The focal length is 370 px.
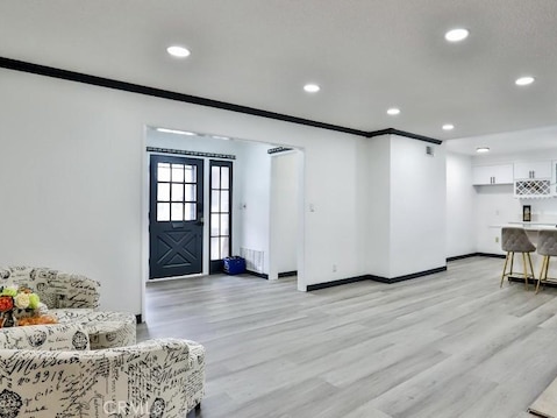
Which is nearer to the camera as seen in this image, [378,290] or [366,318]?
[366,318]

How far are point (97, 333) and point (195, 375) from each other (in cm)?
76

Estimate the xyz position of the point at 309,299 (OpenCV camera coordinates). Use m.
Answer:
(0.44, 1.23, 5.02)

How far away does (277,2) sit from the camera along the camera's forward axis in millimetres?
2298

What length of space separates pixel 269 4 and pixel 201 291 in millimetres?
4338

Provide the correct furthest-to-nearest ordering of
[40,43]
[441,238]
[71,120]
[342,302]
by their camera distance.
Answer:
[441,238] > [342,302] > [71,120] > [40,43]

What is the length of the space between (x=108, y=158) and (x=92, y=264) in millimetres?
1058

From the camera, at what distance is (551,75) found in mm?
3282

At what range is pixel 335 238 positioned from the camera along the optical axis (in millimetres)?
5857

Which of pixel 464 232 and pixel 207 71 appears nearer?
pixel 207 71

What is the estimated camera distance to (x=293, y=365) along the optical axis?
2945 millimetres

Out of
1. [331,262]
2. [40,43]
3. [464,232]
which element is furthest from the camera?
[464,232]

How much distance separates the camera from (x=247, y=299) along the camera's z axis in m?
5.12

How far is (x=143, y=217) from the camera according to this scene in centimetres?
409

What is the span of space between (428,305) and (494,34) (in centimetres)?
322

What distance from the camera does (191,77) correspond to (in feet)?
12.2

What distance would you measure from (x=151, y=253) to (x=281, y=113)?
3.34 meters

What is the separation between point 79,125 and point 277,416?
3172mm

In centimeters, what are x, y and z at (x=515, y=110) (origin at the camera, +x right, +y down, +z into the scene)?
(304, -127, 448)

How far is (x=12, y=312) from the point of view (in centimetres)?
223

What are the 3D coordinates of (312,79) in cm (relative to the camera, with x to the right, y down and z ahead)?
(34, -129, 367)

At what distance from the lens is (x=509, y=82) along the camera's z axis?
3519 millimetres
